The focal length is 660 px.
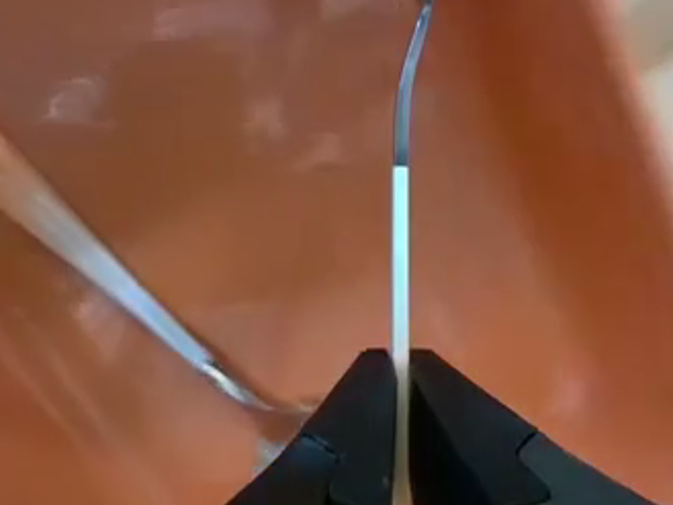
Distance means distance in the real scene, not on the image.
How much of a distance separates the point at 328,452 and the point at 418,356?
36 mm

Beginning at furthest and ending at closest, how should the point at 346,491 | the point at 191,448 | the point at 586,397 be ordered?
the point at 586,397, the point at 191,448, the point at 346,491

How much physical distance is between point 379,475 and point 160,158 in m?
0.101

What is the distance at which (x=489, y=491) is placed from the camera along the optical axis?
0.062 meters

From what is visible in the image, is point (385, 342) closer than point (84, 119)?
No

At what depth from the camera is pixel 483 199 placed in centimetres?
16.9

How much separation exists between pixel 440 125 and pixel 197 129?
58 mm

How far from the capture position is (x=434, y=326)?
0.173 m

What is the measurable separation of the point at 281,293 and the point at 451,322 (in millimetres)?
46

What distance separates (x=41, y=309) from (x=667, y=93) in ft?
0.544

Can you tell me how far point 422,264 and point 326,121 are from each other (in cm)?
4.4

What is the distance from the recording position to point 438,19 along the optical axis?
6.06 inches

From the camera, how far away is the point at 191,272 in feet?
0.501

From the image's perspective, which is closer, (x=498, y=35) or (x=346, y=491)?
(x=346, y=491)

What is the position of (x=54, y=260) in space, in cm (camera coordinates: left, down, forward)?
(6.2, 0.2, 14.5)

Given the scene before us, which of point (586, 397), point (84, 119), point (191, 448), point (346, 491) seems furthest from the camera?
point (586, 397)

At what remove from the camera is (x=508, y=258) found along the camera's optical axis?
174 mm

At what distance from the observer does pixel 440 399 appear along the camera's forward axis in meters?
0.084

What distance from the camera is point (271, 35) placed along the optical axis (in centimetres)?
14.6

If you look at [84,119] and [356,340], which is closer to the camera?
[84,119]

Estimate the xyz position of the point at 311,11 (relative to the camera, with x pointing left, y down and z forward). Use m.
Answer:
(0.005, -0.053, 0.147)

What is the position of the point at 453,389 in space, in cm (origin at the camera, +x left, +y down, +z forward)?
(-1.5, 1.8, 8.8)

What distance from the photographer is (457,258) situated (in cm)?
17.1
